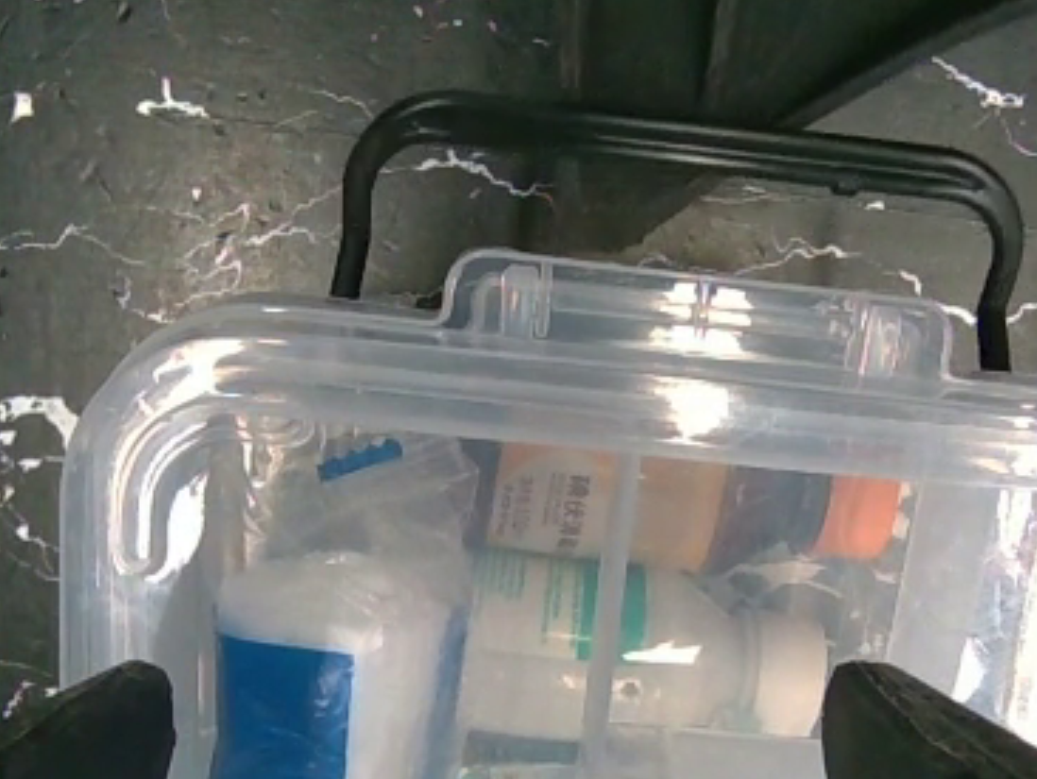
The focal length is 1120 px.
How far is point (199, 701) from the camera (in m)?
0.158
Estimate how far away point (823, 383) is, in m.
0.143
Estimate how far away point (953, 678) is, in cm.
15.8
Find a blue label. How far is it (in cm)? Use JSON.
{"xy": [284, 695], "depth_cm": 15.1}
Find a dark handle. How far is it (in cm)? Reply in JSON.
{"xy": [712, 143], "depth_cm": 17.8}
